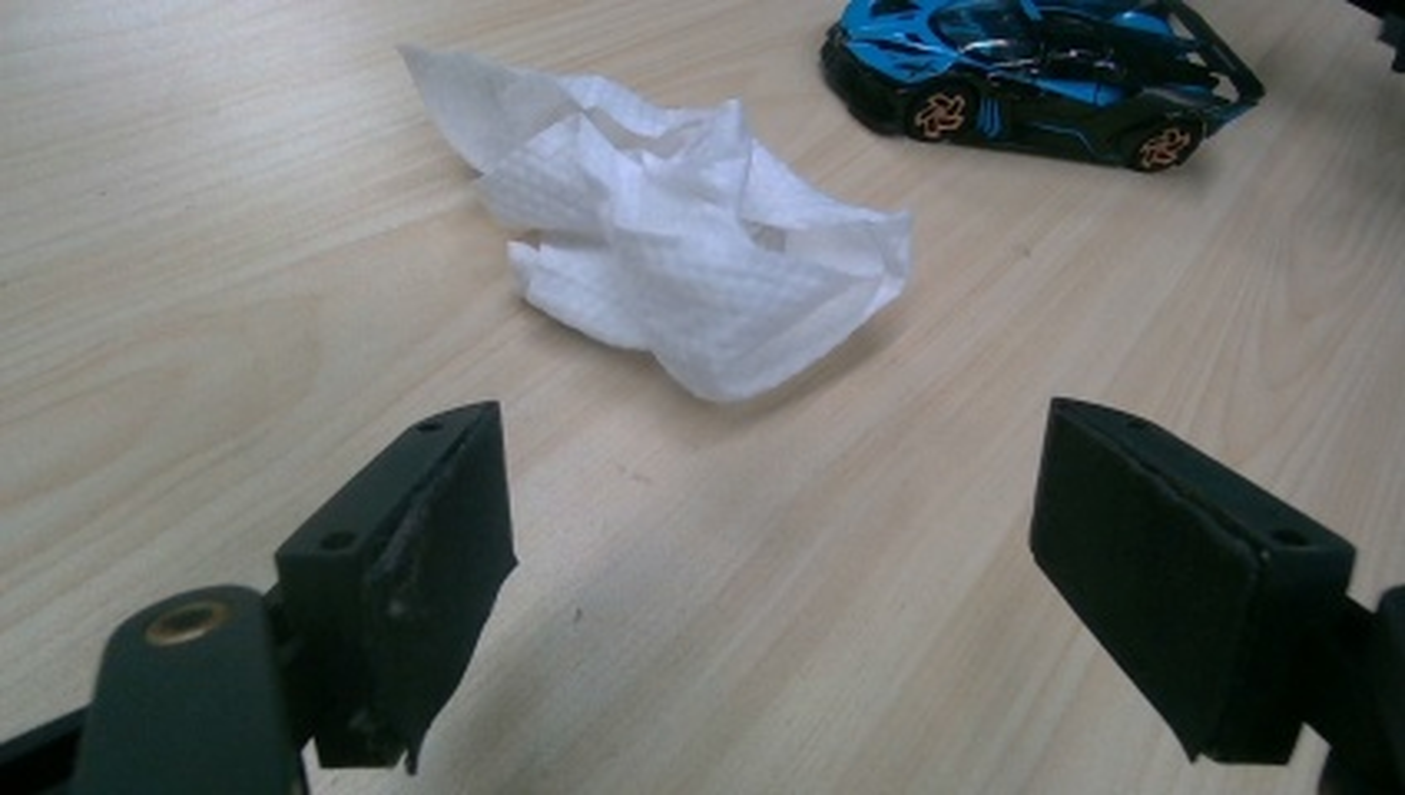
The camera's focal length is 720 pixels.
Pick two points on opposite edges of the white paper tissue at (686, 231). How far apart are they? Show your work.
Real span ≈ 12.4 cm
Edges: (419, 86), (855, 324)
Span in pixels = √((855 − 419)² + (324 − 86)²) = 497 px
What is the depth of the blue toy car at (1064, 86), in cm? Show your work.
Real span ≈ 15.2 cm
Edges: (833, 86), (1260, 86)
Span in pixels = 1260 − 833 = 427 px
Depth = focal length × real span / span in pixels = 720 × 15.2 / 427 = 25.6 cm
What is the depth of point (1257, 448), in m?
0.198
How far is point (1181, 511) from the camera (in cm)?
7.1
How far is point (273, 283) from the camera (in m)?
0.161
